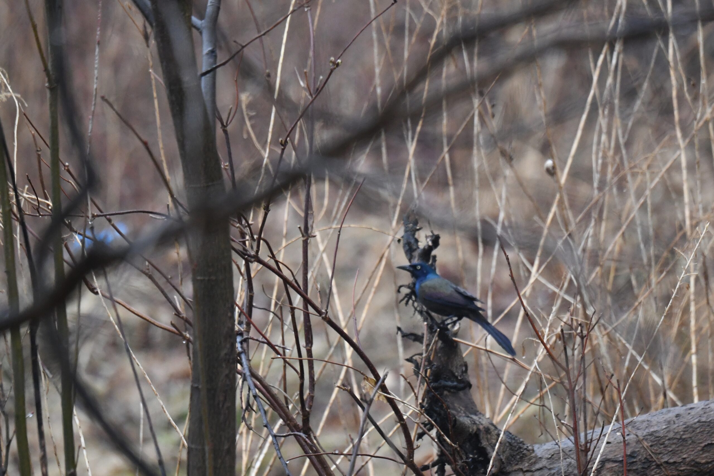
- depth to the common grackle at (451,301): 1.71 m
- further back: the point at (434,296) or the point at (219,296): the point at (434,296)
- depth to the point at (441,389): 1.64 m
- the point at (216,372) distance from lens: 1.01 m
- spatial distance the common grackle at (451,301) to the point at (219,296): 0.79 m
